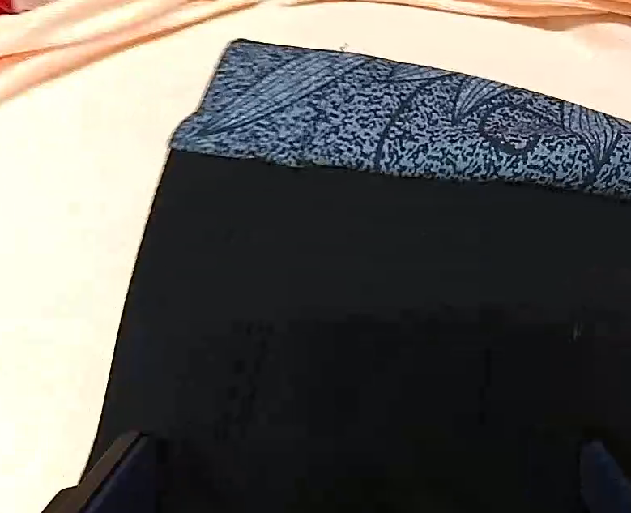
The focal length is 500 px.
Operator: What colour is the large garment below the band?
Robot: It is black.
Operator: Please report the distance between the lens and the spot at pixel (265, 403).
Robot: 12.0 centimeters
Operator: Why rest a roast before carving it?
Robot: Resting lets the juices settle back into the meat so that fewer run out when it is cut.
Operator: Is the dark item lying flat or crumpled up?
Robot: It is lying flat.
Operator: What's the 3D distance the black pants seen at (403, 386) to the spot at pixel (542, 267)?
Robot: 4.5 centimeters
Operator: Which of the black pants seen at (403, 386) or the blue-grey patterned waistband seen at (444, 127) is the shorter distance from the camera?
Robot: the black pants
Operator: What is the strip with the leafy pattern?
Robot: It looks like a fabric band along the edge of a dark piece of cloth, probably a waistband.
